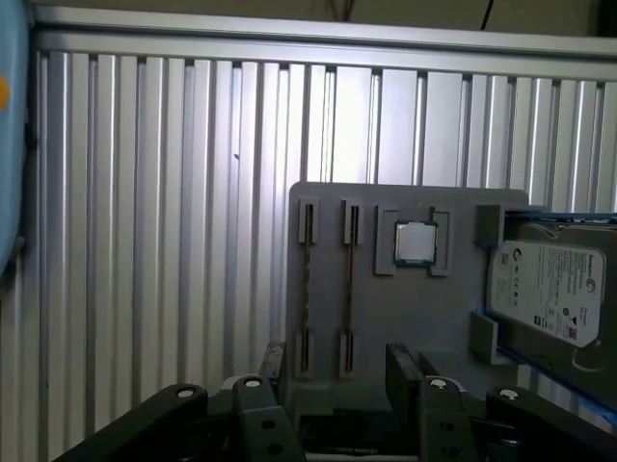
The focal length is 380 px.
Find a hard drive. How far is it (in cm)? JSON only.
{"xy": [551, 297], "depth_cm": 24.6}
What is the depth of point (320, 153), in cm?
32.4
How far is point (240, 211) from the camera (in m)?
0.324
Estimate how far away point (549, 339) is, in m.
0.246
